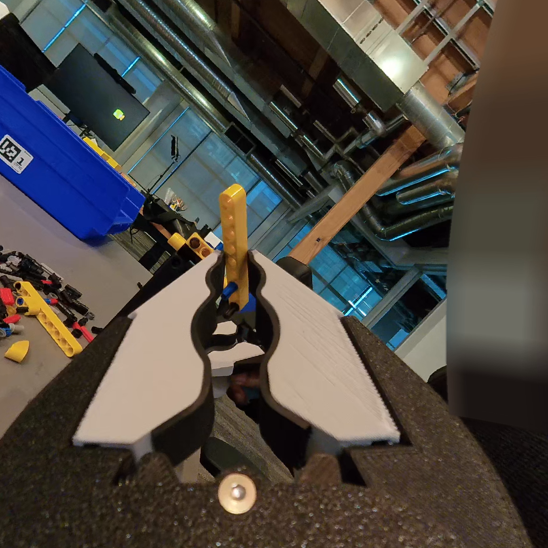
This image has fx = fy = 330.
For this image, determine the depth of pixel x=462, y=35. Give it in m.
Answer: 2.830 metres
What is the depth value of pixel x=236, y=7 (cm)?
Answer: 399.1 centimetres
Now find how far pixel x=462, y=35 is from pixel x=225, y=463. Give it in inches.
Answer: 139.8 inches
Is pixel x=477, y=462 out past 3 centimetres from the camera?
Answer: yes
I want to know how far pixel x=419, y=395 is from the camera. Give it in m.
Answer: 0.076 metres
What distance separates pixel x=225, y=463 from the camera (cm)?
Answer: 44.1 centimetres
